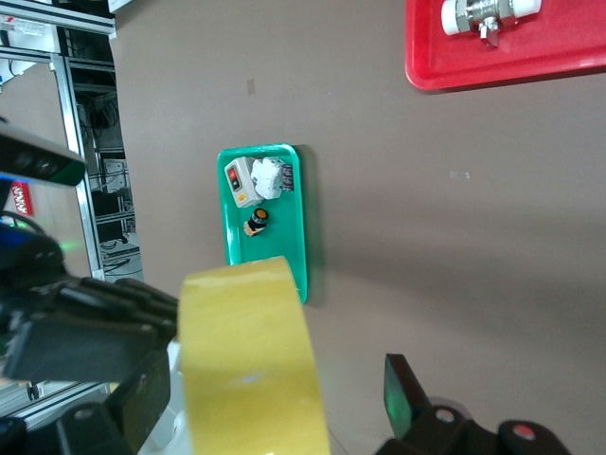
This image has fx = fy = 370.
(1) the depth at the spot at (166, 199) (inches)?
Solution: 45.1 inches, roughly.
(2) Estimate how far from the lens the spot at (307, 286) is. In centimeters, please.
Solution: About 77.7 centimeters.
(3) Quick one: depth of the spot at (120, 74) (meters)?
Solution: It's about 1.198 meters away.
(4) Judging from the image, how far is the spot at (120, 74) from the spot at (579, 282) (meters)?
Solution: Around 1.339 meters, point to point.
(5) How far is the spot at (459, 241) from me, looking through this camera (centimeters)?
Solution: I'd say 54.4 centimeters.
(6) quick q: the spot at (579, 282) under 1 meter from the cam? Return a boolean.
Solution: True
